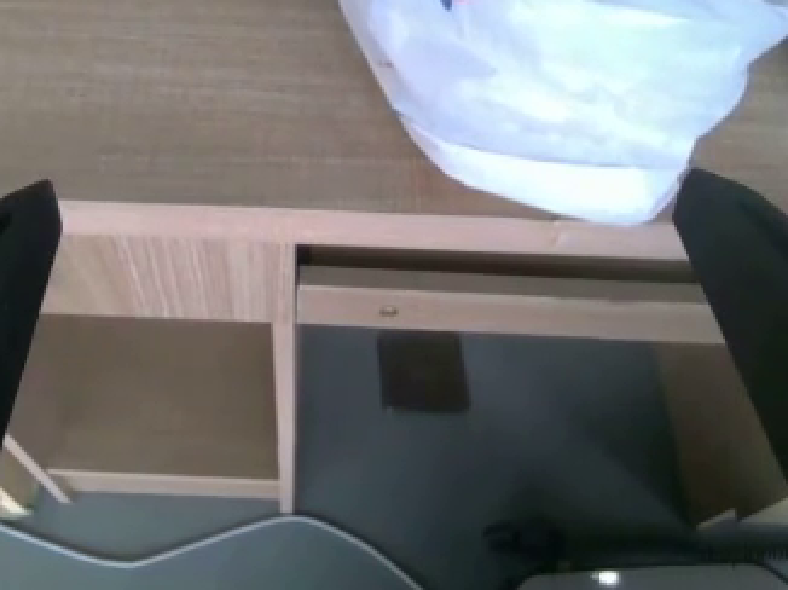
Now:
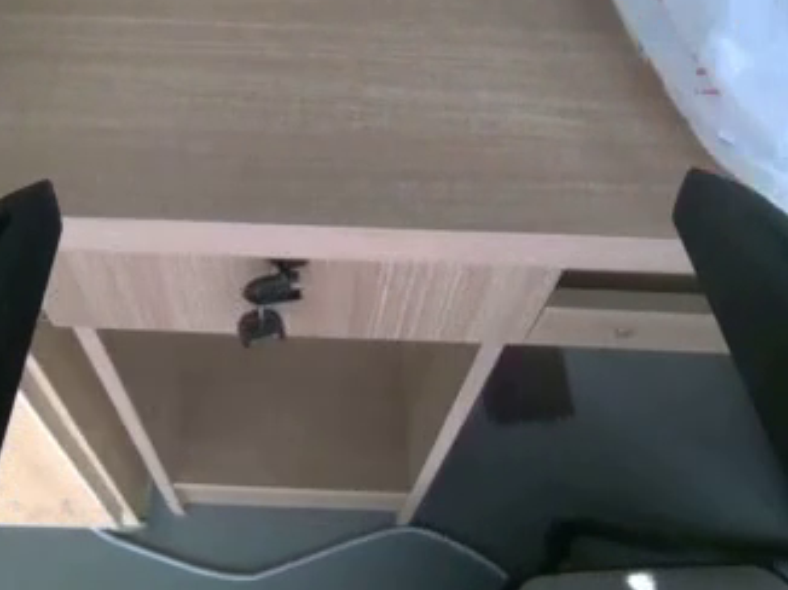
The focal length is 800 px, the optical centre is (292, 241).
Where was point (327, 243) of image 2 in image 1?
hidden
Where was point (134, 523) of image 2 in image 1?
[18, 510]
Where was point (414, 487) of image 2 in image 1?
[280, 473]
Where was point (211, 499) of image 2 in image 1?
[93, 486]
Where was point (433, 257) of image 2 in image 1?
[135, 230]
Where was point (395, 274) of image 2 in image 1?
[134, 250]
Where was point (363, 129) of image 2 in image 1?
[82, 105]
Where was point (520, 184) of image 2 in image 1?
[224, 158]
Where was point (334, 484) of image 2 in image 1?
[209, 472]
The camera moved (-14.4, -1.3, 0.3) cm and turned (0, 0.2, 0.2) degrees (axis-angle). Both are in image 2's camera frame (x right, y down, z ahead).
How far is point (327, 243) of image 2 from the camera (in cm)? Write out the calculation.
Match in image 1: hidden, so can't triangulate
Depth ≈ 37.4 cm
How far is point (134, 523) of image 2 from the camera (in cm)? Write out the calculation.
Match in image 1: (18, 510)
Lens distortion: small
Corrected for the turn = (18, 510) rotated by (0, -0.2, -0.2) degrees = (16, 511)
Parallax in x = 16 − 134 = -118 px
Pixels from centre = 16 − 292 = -276 px
Depth = (focal length × move right − pixels from centre × move ahead) / parallax = (800 × (-14.4) − (-276) × 0.3) / (-118) = (-11520 − (-82.8)) / (-118) = -11437.2 / (-118) = 96.9 cm
